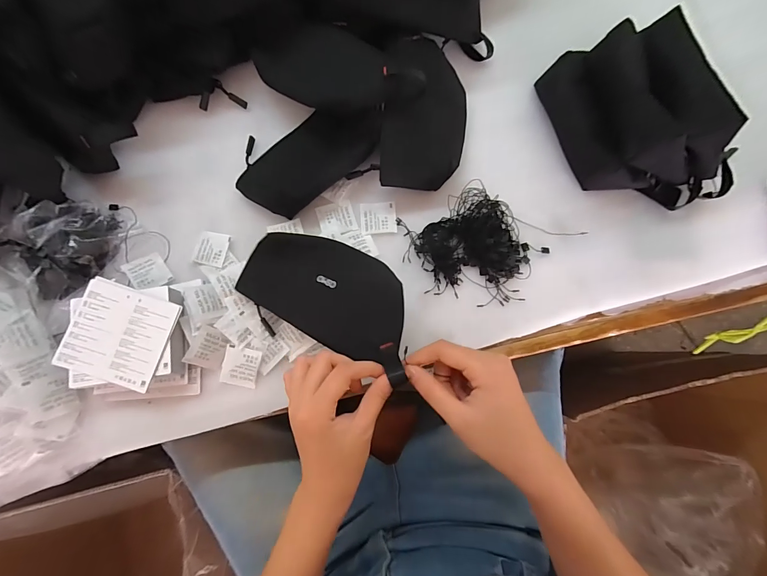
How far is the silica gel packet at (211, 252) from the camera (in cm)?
40.3
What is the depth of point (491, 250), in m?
0.377
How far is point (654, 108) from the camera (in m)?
0.348
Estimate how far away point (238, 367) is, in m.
0.375
